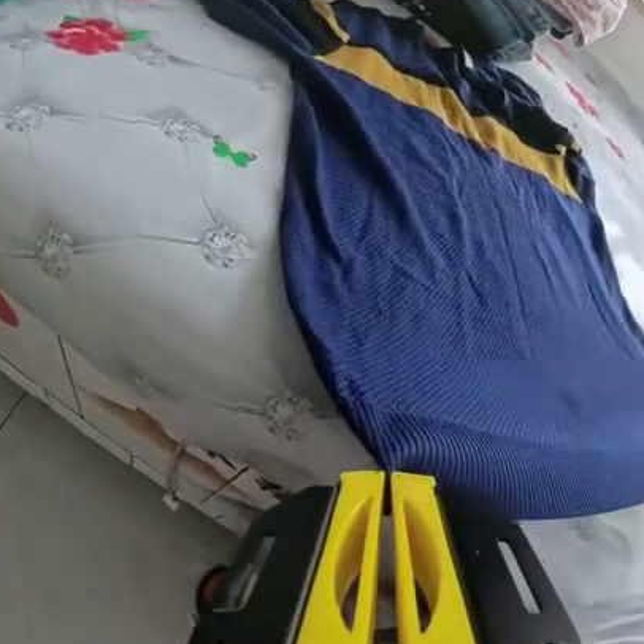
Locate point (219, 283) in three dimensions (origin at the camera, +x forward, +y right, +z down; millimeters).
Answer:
(297, -66, -27)

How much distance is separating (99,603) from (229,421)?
74.1 centimetres

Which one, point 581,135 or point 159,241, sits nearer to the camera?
point 159,241

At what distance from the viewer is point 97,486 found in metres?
0.863

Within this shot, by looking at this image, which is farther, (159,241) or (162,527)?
(162,527)

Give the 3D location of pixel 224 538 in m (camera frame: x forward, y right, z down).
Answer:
(0.876, -0.224, 0.447)

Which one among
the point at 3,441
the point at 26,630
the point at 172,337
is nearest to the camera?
the point at 172,337

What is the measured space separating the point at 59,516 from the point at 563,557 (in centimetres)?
93.3

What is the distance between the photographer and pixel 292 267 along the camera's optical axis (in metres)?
0.304

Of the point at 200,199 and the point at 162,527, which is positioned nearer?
the point at 200,199

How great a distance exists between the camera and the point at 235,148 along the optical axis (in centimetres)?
37.0

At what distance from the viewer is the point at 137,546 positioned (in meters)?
0.820

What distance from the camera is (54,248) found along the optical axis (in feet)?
0.926

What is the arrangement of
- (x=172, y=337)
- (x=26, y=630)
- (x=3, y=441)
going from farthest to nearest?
1. (x=3, y=441)
2. (x=26, y=630)
3. (x=172, y=337)

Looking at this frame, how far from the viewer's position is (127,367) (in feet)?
1.061

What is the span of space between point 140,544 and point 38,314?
690 millimetres

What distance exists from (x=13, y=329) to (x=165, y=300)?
1.003 feet

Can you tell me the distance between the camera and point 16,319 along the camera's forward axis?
0.432 meters

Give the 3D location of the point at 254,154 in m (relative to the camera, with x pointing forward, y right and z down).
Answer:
(0.377, -0.058, -0.141)

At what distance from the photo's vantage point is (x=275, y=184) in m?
0.369

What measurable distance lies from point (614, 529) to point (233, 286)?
429mm

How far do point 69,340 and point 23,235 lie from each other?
95mm

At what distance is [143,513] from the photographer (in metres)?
0.863
